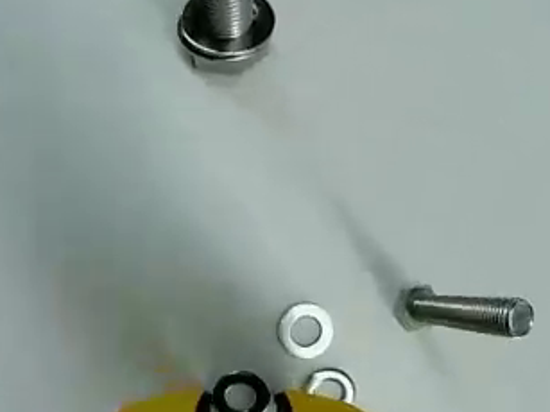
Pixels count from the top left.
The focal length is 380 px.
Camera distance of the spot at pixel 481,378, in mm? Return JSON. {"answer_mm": 127}
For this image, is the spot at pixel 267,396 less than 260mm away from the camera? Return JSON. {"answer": true}
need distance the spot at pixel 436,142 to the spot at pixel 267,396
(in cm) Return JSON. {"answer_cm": 11.7}
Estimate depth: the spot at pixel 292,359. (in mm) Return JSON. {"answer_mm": 123}
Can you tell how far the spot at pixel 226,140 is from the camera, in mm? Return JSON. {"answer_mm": 137}
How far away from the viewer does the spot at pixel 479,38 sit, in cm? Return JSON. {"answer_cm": 16.2}
